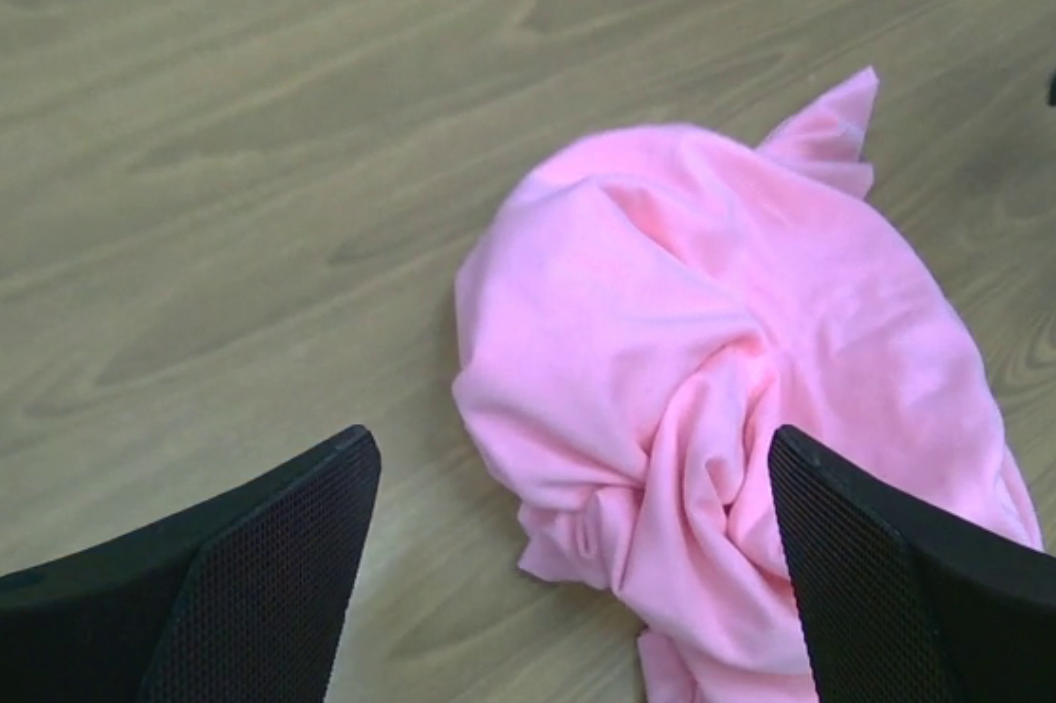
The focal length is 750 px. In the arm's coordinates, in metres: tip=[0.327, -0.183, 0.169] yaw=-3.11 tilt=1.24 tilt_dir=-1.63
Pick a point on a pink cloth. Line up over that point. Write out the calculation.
Pink cloth: pixel (681, 292)
Spot straight below the gripper: (488, 530)
Offset right in the image ≈ 0.063 m
Offset up in the image ≈ 0.083 m
Image right, in the arm's axes = (cos(yaw), sin(yaw)) = (cos(-3.11), sin(-3.11)) = (-1.000, -0.032)
Image up, in the arm's axes = (-sin(yaw), cos(yaw)) = (0.032, -1.000)
Move = offset right * image right + offset up * image up = 0.063 * (-1.000, -0.032) + 0.083 * (0.032, -1.000) = (-0.060, -0.085) m
Goal = tip + move = (0.327, -0.183) + (-0.060, -0.085) = (0.267, -0.268) m
Distance to move = sqrt((-0.060)^2 + (-0.085)^2) = 0.104 m
Lined up before the move (within 0.02 m)? 0.104 >= 0.02, so no
